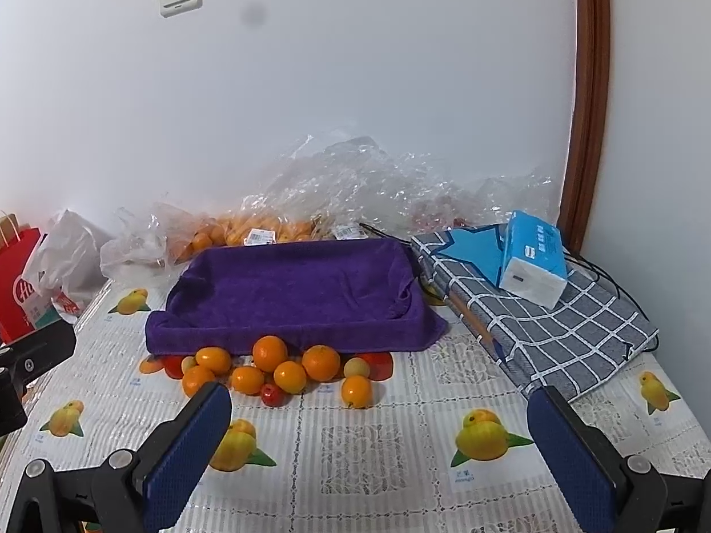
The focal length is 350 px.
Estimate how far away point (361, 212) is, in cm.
62.1
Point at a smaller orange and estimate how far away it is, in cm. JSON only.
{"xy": [290, 377], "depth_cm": 34.8}
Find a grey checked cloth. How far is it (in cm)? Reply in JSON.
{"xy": [570, 347], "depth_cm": 38.2}
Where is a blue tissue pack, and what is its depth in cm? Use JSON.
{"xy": [535, 272], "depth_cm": 43.2}
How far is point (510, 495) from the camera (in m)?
0.26
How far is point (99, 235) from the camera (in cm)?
67.0
